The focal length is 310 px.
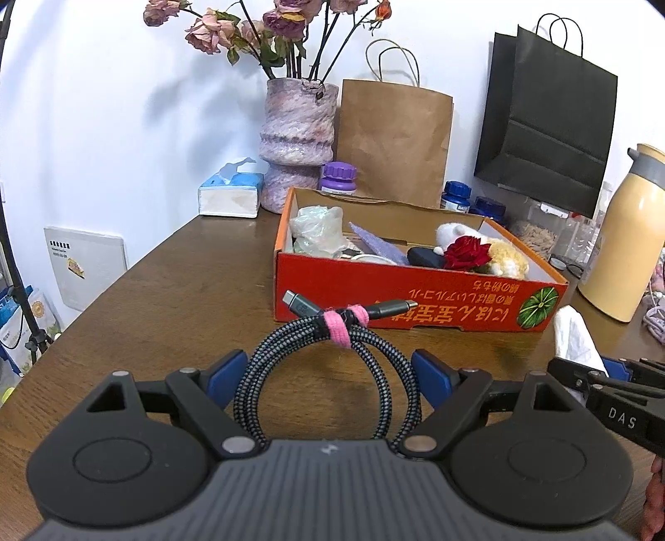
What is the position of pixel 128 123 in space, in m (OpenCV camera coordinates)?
(-0.488, -0.372, 0.565)

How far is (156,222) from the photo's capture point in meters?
0.687

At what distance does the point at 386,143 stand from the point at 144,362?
1.580 ft

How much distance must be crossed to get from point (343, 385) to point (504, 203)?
1.791 ft

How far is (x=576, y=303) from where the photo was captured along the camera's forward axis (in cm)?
40.0

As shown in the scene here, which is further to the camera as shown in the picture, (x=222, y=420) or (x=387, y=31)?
(x=387, y=31)

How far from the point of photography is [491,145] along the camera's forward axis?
19.01 inches

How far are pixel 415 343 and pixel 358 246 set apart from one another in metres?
0.155

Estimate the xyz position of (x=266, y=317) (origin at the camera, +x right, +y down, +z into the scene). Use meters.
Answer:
(-0.060, 0.037, 0.283)

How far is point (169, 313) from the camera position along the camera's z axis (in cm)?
26.4

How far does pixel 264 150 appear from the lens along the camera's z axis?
1.568 ft

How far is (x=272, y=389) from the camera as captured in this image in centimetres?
21.1

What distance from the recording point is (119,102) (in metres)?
0.536

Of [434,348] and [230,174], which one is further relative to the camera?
[230,174]

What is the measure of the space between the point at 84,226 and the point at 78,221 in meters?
0.030

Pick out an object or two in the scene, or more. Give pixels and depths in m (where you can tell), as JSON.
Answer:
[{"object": "tissue box", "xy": [229, 196], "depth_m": 0.478}, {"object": "coiled braided cable", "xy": [266, 350]}]

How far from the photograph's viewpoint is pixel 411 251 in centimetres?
38.8

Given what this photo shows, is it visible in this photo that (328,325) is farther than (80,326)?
No
